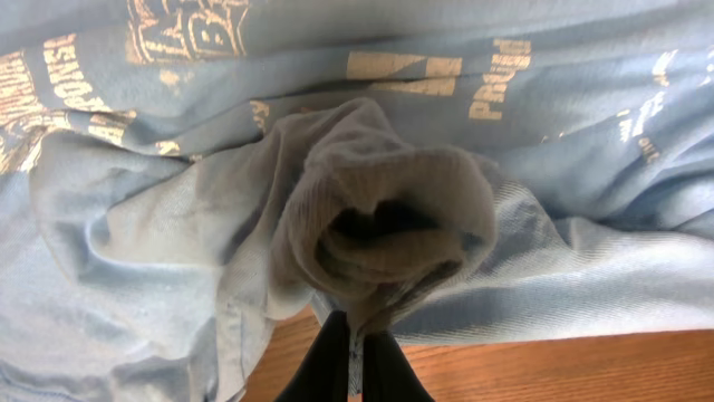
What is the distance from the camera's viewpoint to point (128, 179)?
15.4 centimetres

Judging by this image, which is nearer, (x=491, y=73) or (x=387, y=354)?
(x=387, y=354)

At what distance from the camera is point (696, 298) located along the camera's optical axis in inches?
6.26

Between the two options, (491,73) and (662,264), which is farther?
(662,264)

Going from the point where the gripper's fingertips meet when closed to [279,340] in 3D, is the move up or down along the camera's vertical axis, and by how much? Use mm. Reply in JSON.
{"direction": "down", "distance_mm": 44}

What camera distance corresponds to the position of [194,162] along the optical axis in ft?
0.497

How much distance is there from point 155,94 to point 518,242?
6.05 inches

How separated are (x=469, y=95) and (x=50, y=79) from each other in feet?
0.505

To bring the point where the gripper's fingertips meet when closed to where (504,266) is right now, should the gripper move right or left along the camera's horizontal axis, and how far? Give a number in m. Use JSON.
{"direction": "right", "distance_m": 0.062}

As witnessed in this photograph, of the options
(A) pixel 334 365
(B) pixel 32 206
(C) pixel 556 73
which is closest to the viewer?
(A) pixel 334 365

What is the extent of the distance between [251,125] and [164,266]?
3.15 inches

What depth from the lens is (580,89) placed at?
13.1 centimetres

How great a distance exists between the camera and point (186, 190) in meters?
0.151

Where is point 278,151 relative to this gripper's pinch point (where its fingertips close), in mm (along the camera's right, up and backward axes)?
(-29, 53, -42)

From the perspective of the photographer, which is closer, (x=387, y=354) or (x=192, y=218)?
(x=387, y=354)

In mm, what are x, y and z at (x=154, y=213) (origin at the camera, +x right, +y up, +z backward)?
(-86, -5, -152)

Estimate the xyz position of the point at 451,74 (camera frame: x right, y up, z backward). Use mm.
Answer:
(34, 47, -132)

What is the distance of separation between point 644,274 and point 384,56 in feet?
0.475

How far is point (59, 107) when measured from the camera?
0.449 ft

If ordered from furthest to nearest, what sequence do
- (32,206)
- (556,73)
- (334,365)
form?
(32,206), (556,73), (334,365)

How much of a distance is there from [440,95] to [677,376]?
0.765ft

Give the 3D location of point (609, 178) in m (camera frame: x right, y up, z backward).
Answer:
(0.105, 0.010, -0.151)

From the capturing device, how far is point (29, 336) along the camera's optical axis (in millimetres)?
179

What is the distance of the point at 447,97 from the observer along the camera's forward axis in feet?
0.448

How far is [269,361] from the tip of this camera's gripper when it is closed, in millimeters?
141

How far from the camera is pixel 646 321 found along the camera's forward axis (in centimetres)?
16.0

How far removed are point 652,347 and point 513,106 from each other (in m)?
0.178
